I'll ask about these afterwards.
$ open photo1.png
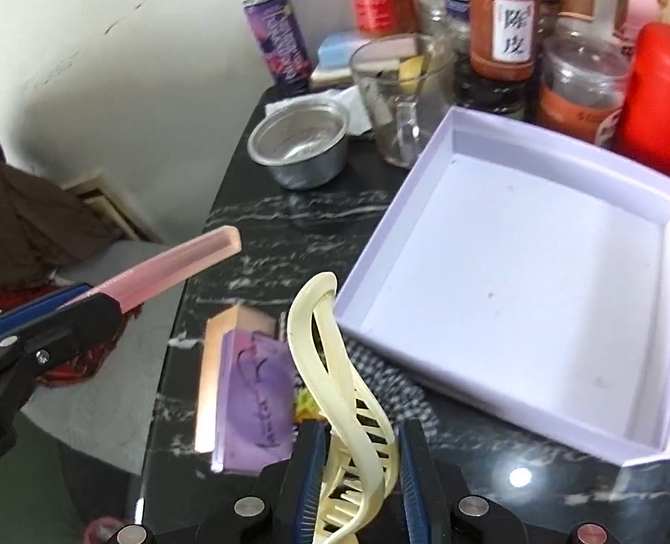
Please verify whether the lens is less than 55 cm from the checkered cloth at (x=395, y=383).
Yes

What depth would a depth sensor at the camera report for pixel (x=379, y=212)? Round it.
35 cm

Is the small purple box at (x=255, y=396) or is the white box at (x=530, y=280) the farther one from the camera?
The white box

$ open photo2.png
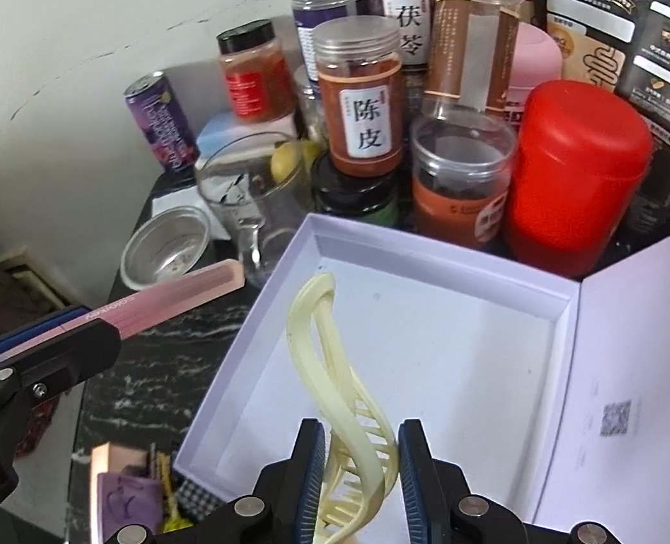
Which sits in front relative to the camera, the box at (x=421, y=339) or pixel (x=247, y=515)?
Pixel (x=247, y=515)

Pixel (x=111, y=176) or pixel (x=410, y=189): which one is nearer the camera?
Pixel (x=410, y=189)

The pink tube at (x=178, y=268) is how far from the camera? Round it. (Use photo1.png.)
16 cm

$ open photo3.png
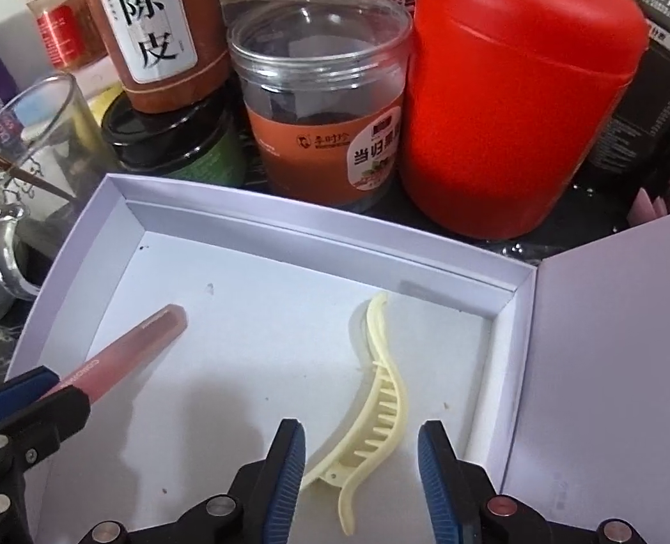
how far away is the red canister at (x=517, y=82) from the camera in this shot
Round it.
13 cm

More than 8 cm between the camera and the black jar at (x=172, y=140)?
Yes

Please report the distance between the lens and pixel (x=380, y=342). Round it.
17 cm

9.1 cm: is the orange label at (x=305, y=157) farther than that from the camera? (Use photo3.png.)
Yes

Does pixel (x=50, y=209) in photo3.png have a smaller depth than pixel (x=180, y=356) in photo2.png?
Yes

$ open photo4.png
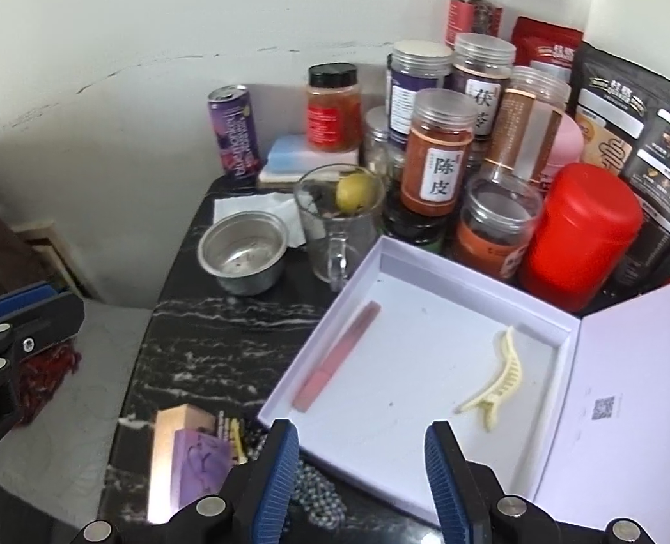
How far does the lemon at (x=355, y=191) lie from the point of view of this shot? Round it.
46 cm

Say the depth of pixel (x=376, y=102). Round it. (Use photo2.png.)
25 cm

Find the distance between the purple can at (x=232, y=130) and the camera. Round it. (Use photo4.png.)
49 cm

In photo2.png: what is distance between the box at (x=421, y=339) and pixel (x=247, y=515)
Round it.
25 cm

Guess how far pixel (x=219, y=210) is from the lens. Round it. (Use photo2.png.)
28 cm

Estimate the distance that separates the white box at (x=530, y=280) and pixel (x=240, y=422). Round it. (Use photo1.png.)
23 cm

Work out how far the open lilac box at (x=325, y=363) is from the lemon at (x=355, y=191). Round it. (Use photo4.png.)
21 cm

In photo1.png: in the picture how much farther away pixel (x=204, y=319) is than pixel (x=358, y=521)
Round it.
23 cm

